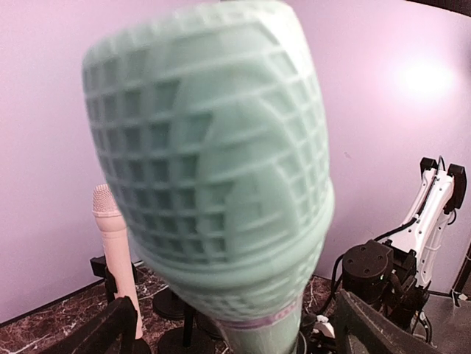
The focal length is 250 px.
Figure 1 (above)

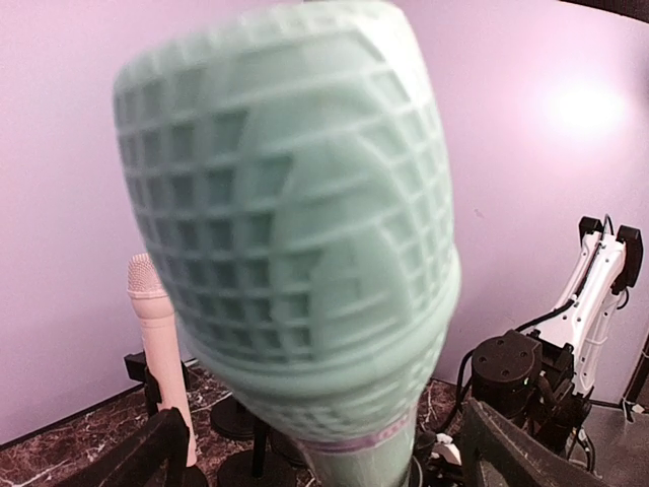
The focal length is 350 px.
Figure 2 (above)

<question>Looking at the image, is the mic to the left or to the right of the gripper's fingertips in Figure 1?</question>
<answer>left</answer>
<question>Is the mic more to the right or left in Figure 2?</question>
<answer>left</answer>
